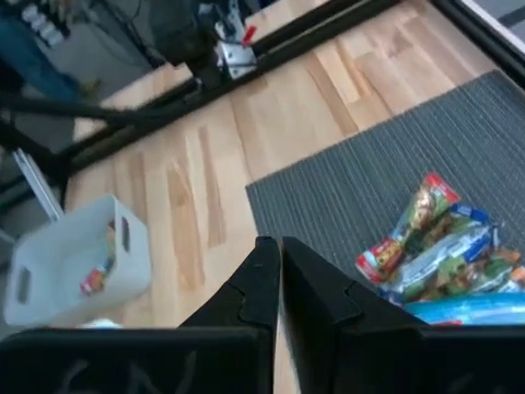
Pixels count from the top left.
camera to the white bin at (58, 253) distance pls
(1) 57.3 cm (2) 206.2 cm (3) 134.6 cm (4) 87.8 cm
1
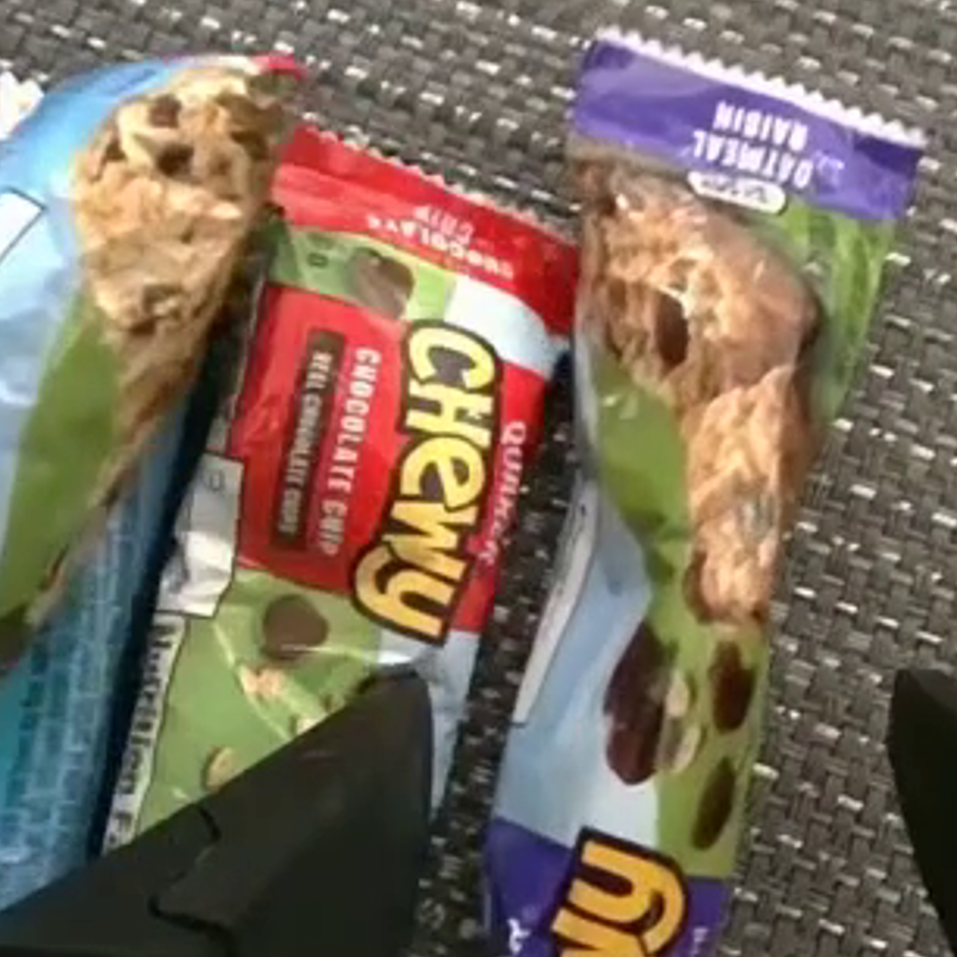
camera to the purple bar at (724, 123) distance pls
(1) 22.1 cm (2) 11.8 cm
2
